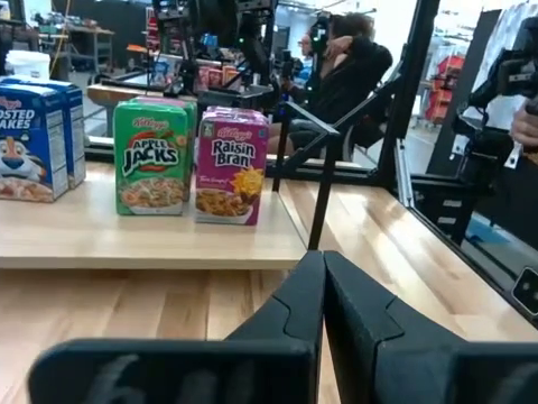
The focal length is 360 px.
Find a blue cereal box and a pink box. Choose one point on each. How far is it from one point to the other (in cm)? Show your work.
Blue cereal box: pixel (15, 110), depth ~ 37.2 cm
Pink box: pixel (234, 132), depth ~ 39.1 cm
Offset in the image plane ~ 22.7 cm
Depth offset = 39.1 - 37.2 = 1.9 cm
Straight-line distance = sqrt(offset in the image plane**2 + depth offset**2) = sqrt(22.7**2 + 1.9**2) = 22.8 cm
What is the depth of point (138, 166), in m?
0.415
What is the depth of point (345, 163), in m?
0.867
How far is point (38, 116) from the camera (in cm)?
38.0
